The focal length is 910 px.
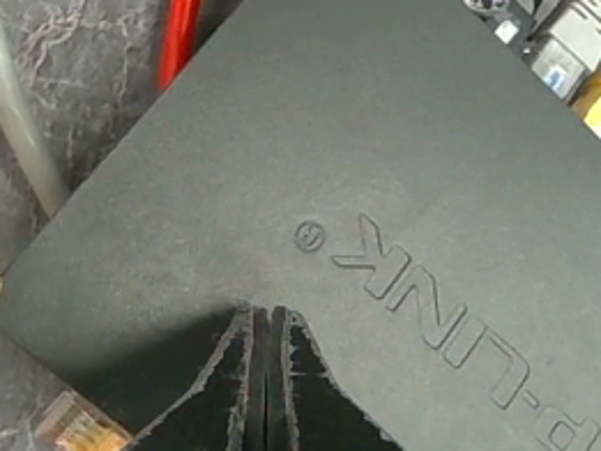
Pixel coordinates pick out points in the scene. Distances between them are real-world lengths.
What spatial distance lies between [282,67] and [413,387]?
6.1cm

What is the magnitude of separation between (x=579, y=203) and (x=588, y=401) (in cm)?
3.8

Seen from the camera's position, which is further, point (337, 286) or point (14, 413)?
point (14, 413)

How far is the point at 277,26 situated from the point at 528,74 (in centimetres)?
4.9

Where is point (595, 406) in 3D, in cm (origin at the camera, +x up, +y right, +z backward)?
(-3.4, 5.6, -17.3)

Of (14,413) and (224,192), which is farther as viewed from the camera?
(14,413)

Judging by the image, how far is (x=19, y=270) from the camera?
0.15 m

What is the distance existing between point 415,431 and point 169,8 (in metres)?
0.10

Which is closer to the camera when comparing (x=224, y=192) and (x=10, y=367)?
(x=224, y=192)

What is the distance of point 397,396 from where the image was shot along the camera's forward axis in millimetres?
160

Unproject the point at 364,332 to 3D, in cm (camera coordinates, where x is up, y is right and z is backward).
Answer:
(-1.9, 1.1, -15.9)

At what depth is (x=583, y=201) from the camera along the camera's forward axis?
0.17m

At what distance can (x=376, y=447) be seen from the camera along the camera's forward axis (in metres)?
0.09

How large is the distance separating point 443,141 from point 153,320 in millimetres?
61

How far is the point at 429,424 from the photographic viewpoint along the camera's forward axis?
0.531ft

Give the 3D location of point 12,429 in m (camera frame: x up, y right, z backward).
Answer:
(-0.041, -0.058, -0.179)

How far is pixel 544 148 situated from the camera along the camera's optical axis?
0.560 feet

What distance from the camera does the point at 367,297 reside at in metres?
0.16

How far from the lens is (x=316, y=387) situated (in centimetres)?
11.1

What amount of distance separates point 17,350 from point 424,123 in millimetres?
92

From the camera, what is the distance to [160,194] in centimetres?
15.1
